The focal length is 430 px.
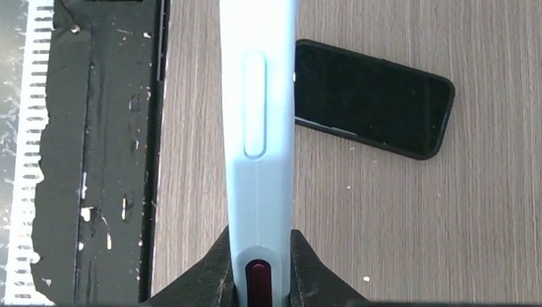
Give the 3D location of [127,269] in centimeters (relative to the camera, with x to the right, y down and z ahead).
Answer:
(-13.0, 10.5, 37.9)

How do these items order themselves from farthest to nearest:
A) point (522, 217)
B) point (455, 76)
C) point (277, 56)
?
point (455, 76) > point (522, 217) > point (277, 56)

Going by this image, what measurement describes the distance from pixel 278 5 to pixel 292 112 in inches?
0.69

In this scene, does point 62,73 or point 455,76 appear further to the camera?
point 62,73

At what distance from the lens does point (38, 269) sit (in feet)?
1.25

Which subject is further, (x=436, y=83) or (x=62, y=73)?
(x=62, y=73)

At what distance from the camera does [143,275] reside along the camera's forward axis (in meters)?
0.38

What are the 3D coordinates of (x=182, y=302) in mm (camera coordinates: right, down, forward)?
(-17, 28, 79)

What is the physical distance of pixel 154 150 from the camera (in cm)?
40.2

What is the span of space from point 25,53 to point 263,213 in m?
0.43

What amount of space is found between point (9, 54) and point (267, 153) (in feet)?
1.44

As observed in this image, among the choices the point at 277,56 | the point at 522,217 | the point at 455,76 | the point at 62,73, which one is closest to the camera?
the point at 277,56

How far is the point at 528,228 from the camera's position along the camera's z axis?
0.36 meters

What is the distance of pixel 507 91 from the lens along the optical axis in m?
0.38

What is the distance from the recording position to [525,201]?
0.36m

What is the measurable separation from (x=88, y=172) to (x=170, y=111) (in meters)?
0.10

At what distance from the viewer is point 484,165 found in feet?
1.21

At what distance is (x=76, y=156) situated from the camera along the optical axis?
0.40m

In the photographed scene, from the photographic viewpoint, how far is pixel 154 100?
0.41m

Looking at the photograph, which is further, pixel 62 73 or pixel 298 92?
pixel 62 73

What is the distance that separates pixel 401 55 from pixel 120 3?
0.884ft

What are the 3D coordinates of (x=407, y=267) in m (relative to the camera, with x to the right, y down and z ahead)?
(0.118, 0.098, 0.359)

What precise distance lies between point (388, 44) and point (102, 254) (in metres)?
0.32
